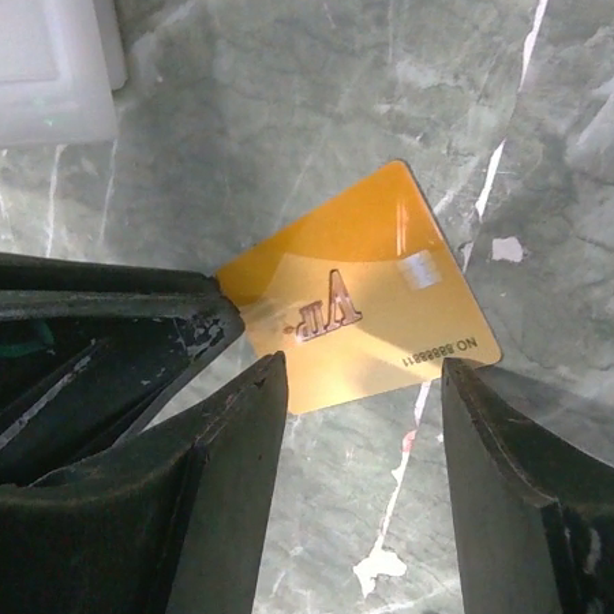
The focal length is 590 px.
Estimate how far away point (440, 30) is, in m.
0.12
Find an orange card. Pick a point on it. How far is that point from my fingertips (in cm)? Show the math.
Where the fingertips would meet: pixel (361, 368), depth ~ 14.9 cm
Orange card: pixel (347, 289), depth ~ 16.2 cm
Ahead = object depth - fingertip depth = 16.2 - 14.9 = 1.3 cm
Right of the fingertips ~ -0.4 cm
Down from the fingertips ~ -2.0 cm
Total distance = sqrt(ahead**2 + right**2 + down**2) = sqrt(1.3**2 + (-0.4)**2 + (-2.0)**2) = 2.4 cm
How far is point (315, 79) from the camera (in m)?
0.14
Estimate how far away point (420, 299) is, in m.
0.15
